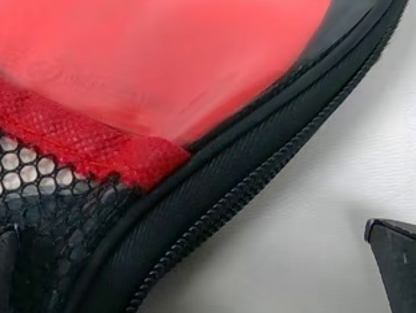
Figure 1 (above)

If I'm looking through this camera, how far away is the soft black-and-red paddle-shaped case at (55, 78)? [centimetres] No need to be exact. approx. 11 cm
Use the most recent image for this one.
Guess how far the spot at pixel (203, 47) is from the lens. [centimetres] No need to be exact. approx. 12 cm
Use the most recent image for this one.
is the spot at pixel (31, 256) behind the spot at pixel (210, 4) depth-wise no
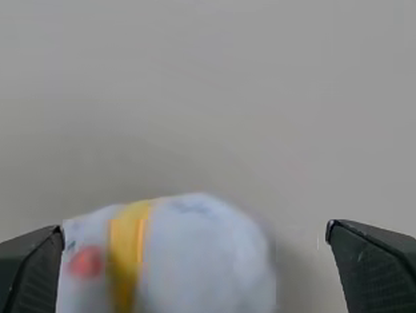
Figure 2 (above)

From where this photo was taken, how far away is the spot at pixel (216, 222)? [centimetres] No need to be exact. approx. 13 cm
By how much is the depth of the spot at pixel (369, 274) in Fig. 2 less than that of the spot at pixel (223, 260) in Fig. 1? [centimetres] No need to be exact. 2 cm
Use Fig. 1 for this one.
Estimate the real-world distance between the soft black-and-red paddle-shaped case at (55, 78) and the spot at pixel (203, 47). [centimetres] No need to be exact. approx. 3 cm
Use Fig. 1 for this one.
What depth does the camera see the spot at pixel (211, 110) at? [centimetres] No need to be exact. approx. 11 cm
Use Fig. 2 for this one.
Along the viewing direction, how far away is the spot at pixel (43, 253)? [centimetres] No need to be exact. approx. 8 cm
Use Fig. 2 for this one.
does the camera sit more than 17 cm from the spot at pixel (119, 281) no
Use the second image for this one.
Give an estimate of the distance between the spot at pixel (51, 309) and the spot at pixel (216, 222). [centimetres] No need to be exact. approx. 5 cm
